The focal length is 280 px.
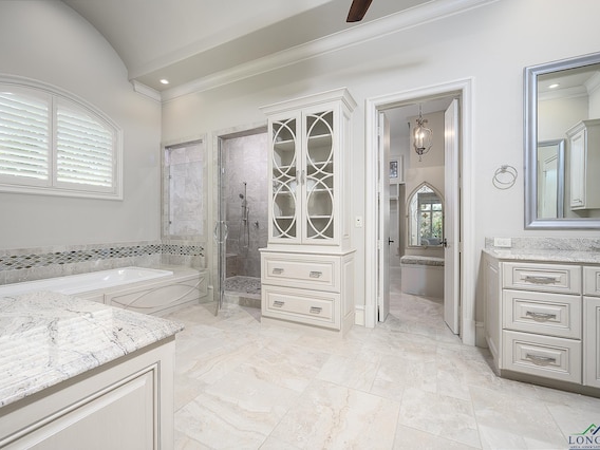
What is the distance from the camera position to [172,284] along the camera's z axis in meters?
3.30

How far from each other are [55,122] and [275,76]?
2.50m

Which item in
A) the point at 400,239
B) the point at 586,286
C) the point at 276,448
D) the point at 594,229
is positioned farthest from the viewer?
the point at 400,239

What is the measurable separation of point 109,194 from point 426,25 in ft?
13.2

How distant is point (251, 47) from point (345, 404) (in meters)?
3.41

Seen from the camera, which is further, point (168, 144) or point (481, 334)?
point (168, 144)

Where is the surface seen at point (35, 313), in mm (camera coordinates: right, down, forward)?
(-894, 298, 929)

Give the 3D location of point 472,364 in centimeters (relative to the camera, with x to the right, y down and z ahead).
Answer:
(130, 105, 210)

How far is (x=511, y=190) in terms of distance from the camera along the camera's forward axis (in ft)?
7.59

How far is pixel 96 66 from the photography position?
11.2 ft

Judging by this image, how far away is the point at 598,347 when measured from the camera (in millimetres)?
1661

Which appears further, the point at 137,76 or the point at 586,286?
the point at 137,76

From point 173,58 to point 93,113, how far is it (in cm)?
120

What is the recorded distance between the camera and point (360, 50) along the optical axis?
2845mm

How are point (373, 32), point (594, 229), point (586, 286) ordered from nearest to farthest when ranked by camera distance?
point (586, 286), point (594, 229), point (373, 32)

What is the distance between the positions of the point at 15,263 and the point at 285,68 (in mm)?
3519

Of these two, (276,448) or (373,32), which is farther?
(373,32)

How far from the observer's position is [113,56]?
3.57 m

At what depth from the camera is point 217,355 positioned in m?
2.24

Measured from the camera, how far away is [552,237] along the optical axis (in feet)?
7.14

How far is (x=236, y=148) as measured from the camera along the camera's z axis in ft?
17.2

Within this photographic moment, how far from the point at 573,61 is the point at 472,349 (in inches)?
93.4

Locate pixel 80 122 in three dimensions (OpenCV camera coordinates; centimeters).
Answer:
(-260, -122, 327)
